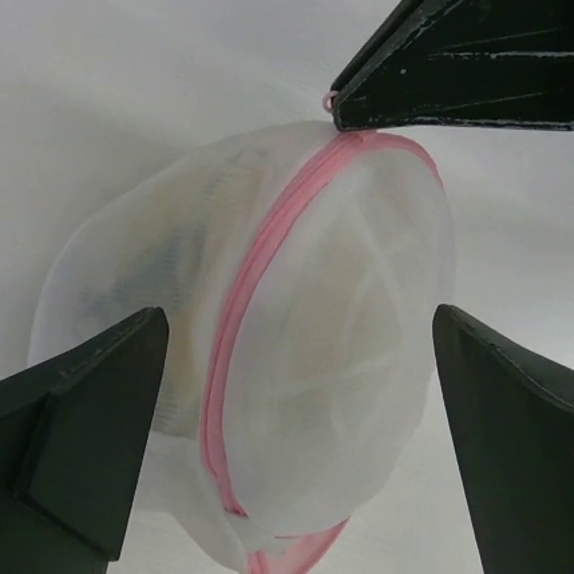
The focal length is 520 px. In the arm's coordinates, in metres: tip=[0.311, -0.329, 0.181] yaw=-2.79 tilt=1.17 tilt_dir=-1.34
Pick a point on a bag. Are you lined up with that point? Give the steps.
Bag: pixel (292, 246)
Spot straight below the gripper: (278, 332)
Error right in the picture: about 0.001 m
Error up in the picture: about 0.026 m
Picture right, in the arm's axes = (cos(yaw), sin(yaw)) = (cos(-2.79), sin(-2.79)) = (-0.939, -0.344)
Picture up, in the arm's axes = (-sin(yaw), cos(yaw)) = (0.344, -0.939)
Move = error right * picture right + error up * picture up = 0.001 * (-0.939, -0.344) + 0.026 * (0.344, -0.939) = (0.008, -0.025) m
Target = tip + move = (0.311, -0.329) + (0.008, -0.025) = (0.319, -0.354) m
Distance to move = sqrt(0.008^2 + (-0.025)^2) = 0.026 m
Lined up (within 0.02 m)? 0.026 >= 0.02, so no
